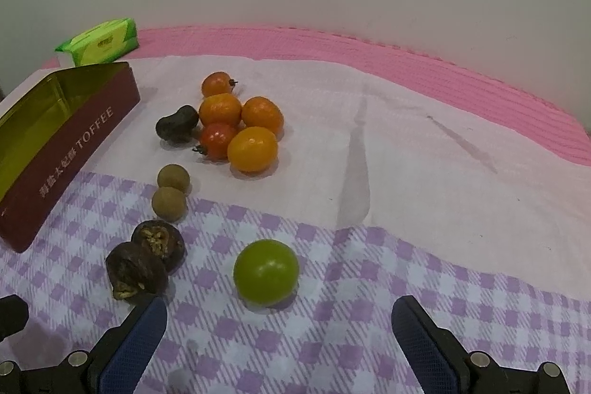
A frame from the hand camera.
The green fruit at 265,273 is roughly 0.035 meters across.
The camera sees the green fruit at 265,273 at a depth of 0.152 meters.
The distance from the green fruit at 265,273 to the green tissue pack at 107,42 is 0.482 meters.
